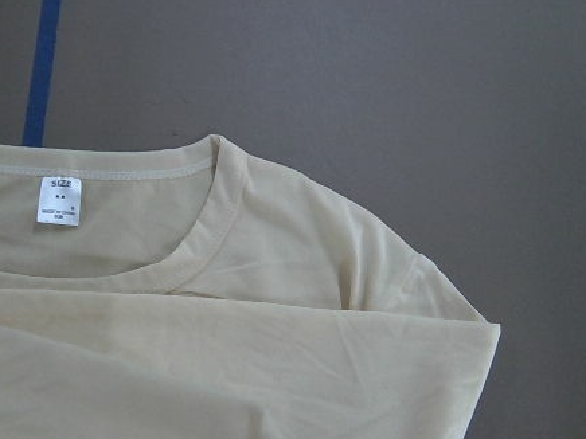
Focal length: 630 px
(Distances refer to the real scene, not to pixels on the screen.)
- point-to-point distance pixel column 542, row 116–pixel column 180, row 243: 10 inches
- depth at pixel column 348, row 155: 14 inches
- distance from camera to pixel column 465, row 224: 15 inches
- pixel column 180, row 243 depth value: 13 inches
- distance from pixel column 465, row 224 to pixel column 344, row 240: 3 inches
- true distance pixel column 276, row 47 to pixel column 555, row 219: 8 inches
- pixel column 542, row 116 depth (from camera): 16 inches
